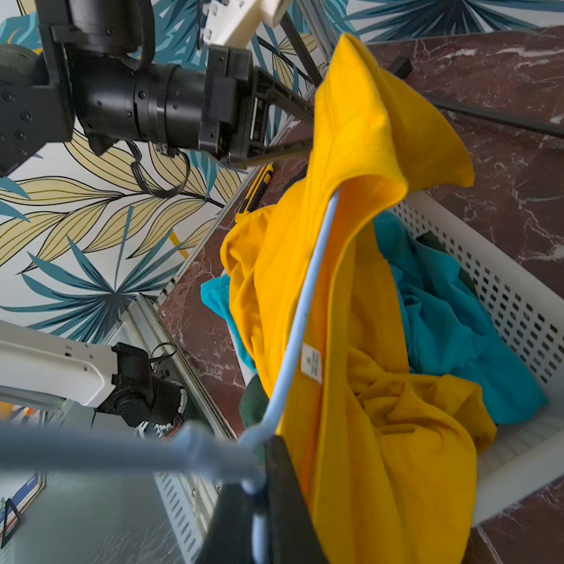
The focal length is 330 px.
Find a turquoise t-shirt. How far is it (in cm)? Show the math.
Position in the image: (448, 320)
Edge pixels: (407, 348), (479, 300)
Size in the image = √((479 − 407)² + (348 − 300)²) = 87 px
Real size ≈ 8.0 cm
Distance = focal length × real size ÷ size in the image = 330 × 8.0 ÷ 87 = 30.3 cm
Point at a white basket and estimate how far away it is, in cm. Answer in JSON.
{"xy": [561, 381], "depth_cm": 27.0}
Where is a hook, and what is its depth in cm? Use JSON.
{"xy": [260, 537], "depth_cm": 6.3}
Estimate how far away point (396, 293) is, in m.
0.31
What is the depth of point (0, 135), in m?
0.23
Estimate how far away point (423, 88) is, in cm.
56.2
